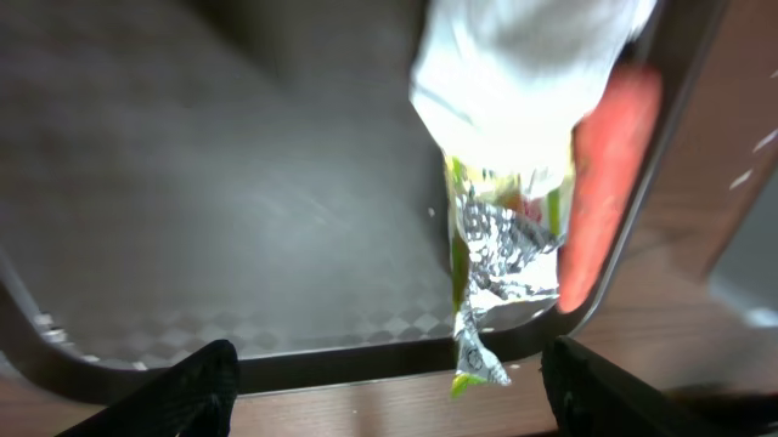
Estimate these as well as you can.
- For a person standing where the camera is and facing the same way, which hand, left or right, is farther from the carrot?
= left
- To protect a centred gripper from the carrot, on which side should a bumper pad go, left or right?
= right
